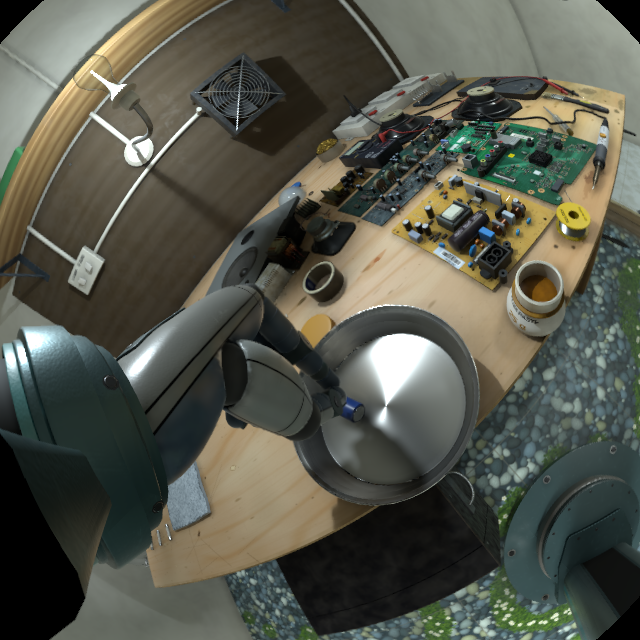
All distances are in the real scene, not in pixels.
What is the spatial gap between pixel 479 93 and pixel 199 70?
62.9cm

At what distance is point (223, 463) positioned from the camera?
0.929 feet

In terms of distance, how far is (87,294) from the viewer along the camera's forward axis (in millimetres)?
510

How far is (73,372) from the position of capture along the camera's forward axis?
0.031 m

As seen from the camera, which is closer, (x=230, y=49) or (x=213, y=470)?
(x=213, y=470)

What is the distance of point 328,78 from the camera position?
1.628ft

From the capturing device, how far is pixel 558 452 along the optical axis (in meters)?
0.457

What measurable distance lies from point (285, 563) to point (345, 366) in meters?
0.592

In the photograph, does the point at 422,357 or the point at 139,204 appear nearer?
the point at 422,357

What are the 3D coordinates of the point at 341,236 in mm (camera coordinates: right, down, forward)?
(30, -118, 345)

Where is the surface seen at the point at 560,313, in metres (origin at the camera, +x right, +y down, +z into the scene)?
(0.174, -0.005, 0.126)

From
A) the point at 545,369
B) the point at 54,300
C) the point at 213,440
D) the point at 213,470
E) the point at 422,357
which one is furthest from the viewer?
the point at 545,369

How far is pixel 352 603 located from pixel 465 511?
1.018 ft

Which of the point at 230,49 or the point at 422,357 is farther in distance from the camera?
the point at 230,49

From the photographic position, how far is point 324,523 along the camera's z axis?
6.87 inches

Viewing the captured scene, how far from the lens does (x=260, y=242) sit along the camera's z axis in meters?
0.468

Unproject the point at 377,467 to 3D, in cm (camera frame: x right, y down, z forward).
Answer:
(4.4, 11.2, 16.8)

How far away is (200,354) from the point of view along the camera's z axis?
0.223 ft

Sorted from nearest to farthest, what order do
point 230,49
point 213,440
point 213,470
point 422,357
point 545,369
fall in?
point 422,357 < point 213,470 < point 213,440 < point 230,49 < point 545,369

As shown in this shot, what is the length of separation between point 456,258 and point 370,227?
0.463ft

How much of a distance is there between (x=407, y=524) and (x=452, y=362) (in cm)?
39.4

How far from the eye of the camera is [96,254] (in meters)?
0.488

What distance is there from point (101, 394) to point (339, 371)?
21.0cm
